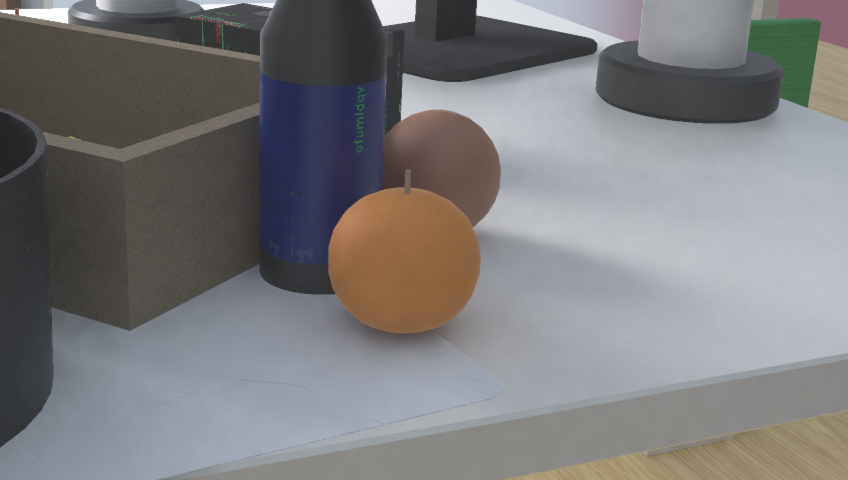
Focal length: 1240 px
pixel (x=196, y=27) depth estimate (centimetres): 80.9
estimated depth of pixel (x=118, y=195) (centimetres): 50.8
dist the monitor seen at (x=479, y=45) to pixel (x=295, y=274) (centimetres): 55.8
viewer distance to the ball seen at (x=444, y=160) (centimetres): 61.4
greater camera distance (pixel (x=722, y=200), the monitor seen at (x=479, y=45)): monitor seen at (x=479, y=45)
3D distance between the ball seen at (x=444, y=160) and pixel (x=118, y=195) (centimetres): 17.3
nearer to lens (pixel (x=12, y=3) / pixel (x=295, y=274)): pixel (x=295, y=274)
